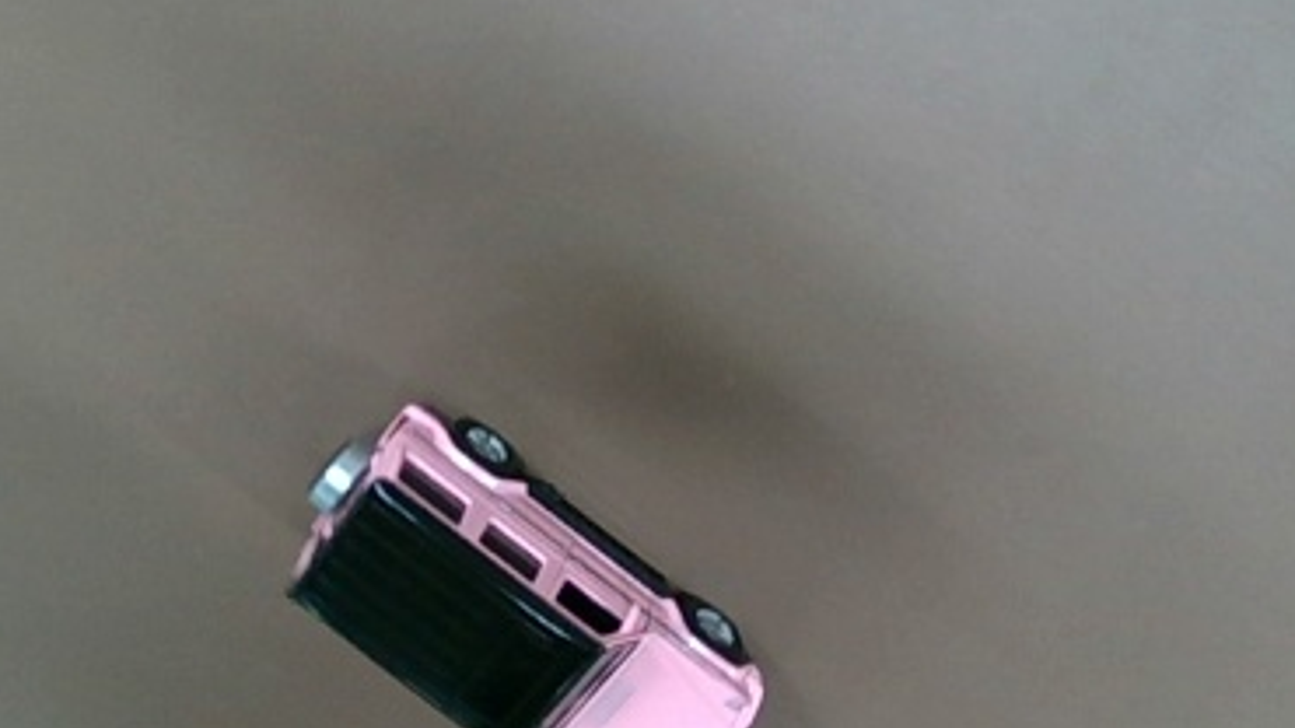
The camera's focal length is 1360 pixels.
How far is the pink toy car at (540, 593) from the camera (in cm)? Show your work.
Actual span ≈ 6.2 cm
Opposite edges: (449, 713), (593, 524)
Span in pixels = √((593 - 449)² + (713 - 524)²) = 238 px
Distance = focal length · actual span / span in pixels = 1360 · 6.2 / 238 = 35.4 cm
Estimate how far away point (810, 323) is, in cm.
35.5
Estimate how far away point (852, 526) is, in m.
0.368
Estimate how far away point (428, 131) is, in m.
0.353
